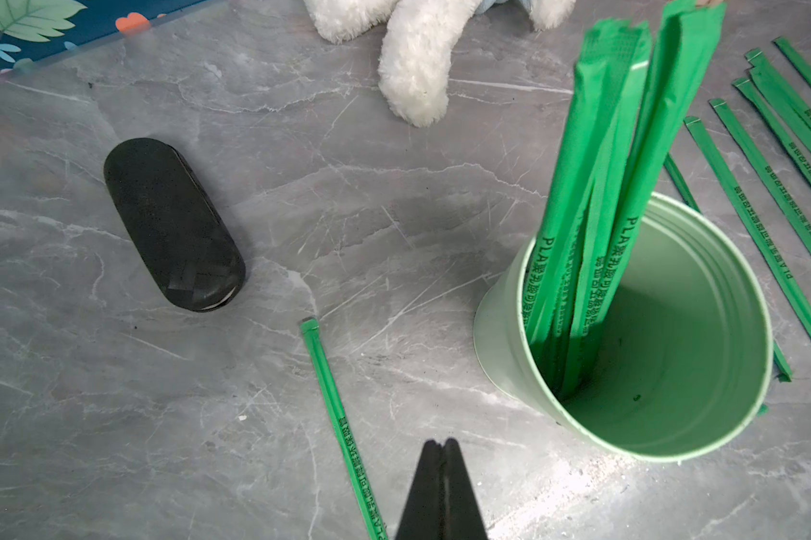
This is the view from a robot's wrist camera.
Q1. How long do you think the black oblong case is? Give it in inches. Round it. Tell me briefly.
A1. The longest measurement of the black oblong case is around 7 in.

